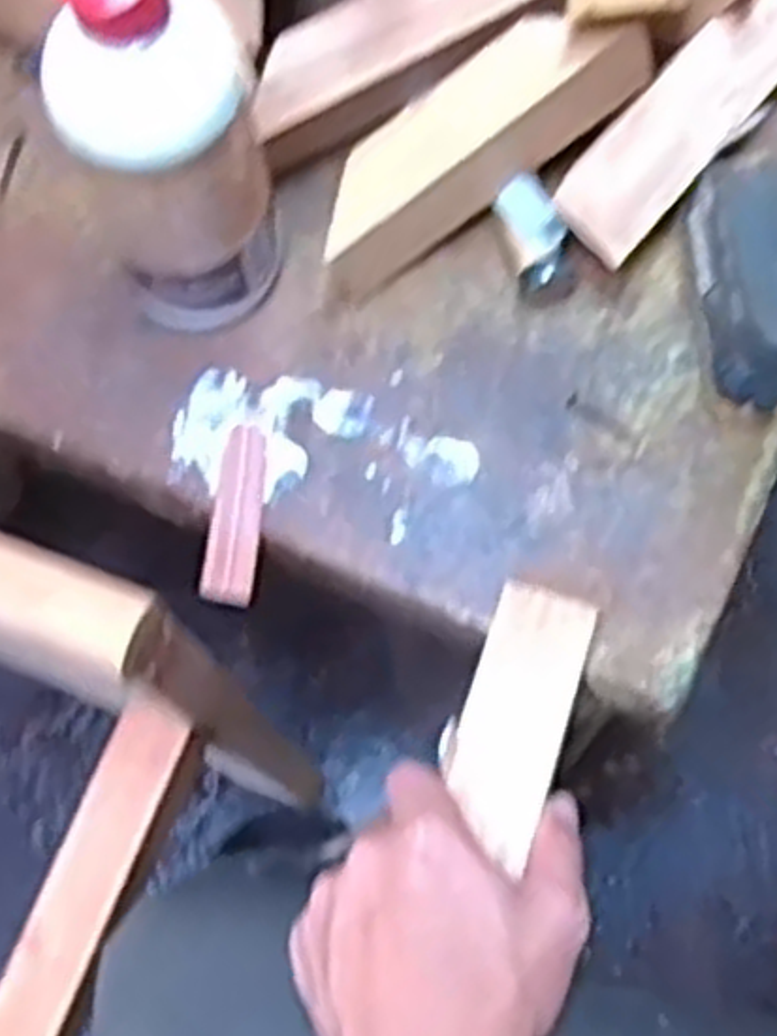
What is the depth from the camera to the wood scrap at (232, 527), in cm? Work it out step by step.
Opposite edges: (253, 425), (223, 606)
Physical size across the line of sight ≈ 7.9 cm
Size in pixels = √((253 − 223)² + (606 − 425)²) = 183 px
Focal length ≈ 1290 px
Depth = focal length × physical size ÷ size in pixels = 1290 × 7.9 ÷ 183 = 55.7 cm
